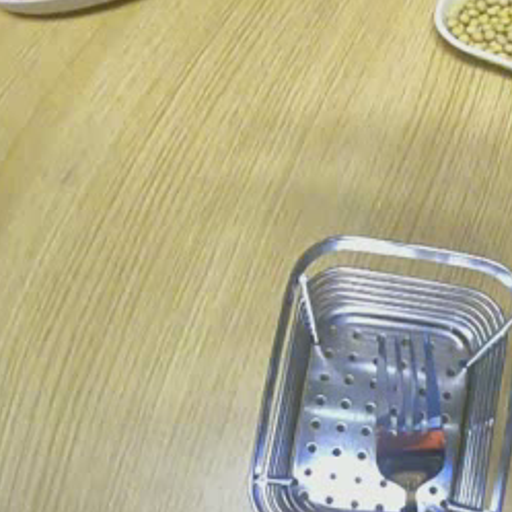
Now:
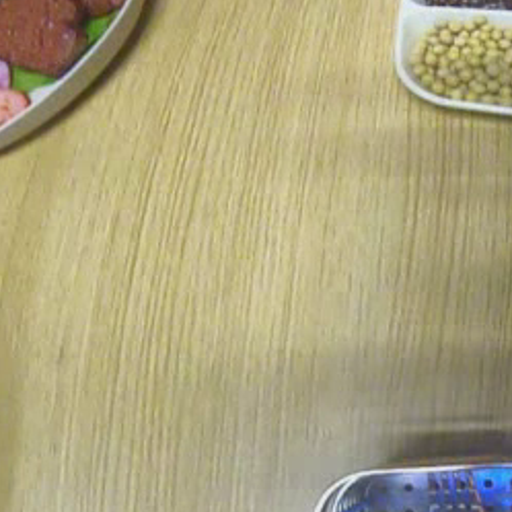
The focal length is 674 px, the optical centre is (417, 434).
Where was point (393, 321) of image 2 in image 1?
[375, 205]
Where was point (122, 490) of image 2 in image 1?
[76, 308]
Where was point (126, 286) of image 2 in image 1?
[146, 136]
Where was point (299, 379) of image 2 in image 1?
[276, 236]
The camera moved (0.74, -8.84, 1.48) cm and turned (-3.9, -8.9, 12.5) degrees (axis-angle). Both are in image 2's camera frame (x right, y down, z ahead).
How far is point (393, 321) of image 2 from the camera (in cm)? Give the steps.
Same point in image 1: (375, 205)
Lens distortion: too large to triangulate
Estimated depth ≈ 28.4 cm
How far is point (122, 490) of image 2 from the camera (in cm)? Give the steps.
Same point in image 1: (76, 308)
Lens distortion: too large to triangulate
Estimated depth ≈ 29.7 cm
